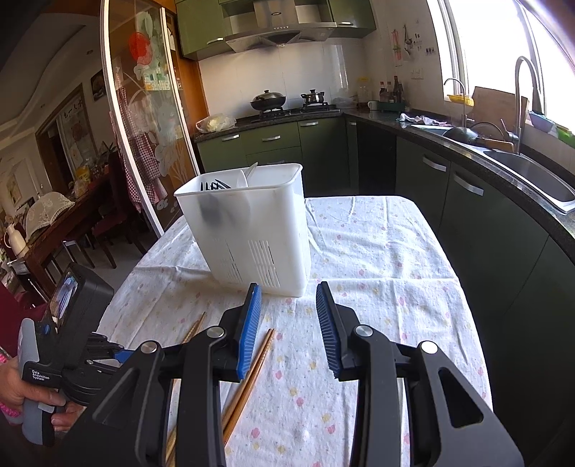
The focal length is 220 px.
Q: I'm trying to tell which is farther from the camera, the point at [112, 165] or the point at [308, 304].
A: The point at [112, 165]
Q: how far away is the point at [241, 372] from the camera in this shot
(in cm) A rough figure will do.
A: 7 cm
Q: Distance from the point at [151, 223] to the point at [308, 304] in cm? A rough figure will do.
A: 115 cm
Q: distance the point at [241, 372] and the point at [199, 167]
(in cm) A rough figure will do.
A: 199 cm
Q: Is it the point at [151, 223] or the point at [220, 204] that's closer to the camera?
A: The point at [220, 204]
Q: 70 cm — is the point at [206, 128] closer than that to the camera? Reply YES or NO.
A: NO
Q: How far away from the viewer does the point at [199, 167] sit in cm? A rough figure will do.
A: 179 cm
